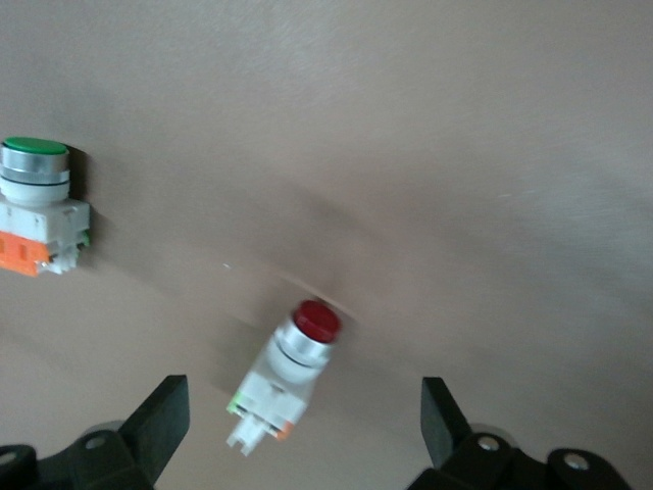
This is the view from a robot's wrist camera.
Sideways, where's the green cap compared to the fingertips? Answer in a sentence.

Seen from the wrist camera, the green cap is offset from the fingertips by 0.128 m to the left.

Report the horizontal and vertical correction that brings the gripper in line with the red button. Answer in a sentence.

The end effector points straight at the red button after shifting 0.008 m to the left and 0.004 m up.

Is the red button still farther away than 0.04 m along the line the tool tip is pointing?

No.

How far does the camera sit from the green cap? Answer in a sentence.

The green cap sits 0.184 m from the camera.

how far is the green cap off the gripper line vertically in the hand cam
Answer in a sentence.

From the hand camera's perspective, the green cap is offset from the gripper centerline by 0.109 m up.

